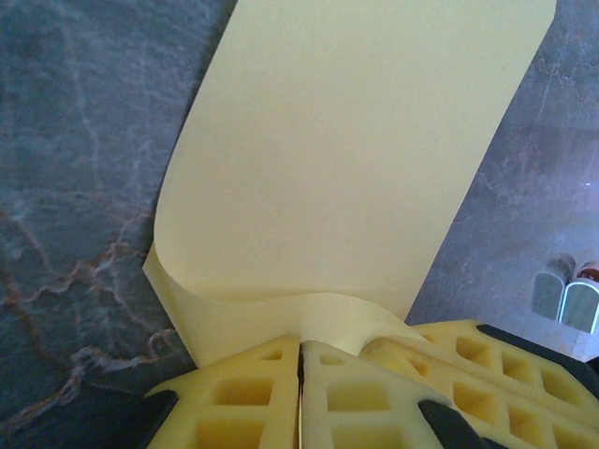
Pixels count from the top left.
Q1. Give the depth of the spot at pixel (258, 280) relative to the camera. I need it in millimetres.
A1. 80mm.

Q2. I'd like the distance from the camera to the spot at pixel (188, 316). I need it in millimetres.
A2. 70mm.

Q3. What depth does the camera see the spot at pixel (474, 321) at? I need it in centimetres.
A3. 12cm.

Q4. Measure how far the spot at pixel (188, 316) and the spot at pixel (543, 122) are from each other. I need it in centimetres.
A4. 19cm.

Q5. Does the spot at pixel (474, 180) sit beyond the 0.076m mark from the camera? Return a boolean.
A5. True

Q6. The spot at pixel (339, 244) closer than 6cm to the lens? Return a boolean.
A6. False

